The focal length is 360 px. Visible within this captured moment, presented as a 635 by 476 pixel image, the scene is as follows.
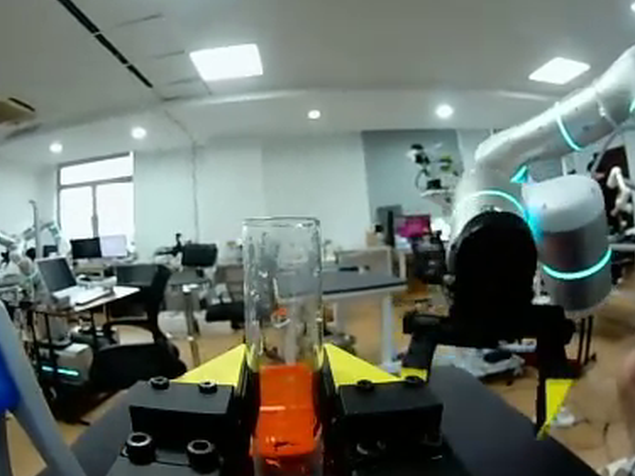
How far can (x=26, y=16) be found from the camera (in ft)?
4.778

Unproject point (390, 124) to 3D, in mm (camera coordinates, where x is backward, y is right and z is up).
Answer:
(-5207, 1129, 1701)

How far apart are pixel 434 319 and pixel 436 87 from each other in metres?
4.338

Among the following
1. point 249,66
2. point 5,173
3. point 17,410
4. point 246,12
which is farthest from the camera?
point 5,173

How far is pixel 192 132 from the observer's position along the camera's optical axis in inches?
182.71

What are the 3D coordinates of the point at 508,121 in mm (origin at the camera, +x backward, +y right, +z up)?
(-5253, 3283, 1898)

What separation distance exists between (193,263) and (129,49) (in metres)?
1.844

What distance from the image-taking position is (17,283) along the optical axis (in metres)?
2.158

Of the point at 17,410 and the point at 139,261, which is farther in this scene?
the point at 139,261

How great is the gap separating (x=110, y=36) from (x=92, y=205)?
3703 millimetres

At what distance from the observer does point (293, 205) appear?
5222 mm

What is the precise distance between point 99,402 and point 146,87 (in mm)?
2974

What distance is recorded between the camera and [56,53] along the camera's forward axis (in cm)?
204.1

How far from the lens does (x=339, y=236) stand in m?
5.308

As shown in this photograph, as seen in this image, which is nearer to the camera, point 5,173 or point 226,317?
point 226,317

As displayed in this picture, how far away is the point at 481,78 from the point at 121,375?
443.1cm

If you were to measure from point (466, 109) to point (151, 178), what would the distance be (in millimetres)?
4757

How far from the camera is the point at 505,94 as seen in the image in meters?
4.025

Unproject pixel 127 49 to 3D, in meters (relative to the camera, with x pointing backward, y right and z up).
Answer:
(-2.358, -1.534, 1.537)

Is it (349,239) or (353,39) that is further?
(349,239)

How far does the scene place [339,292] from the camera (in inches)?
71.57

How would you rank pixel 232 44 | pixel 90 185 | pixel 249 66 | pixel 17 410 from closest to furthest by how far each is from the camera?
pixel 17 410 < pixel 232 44 < pixel 249 66 < pixel 90 185

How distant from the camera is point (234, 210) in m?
5.128
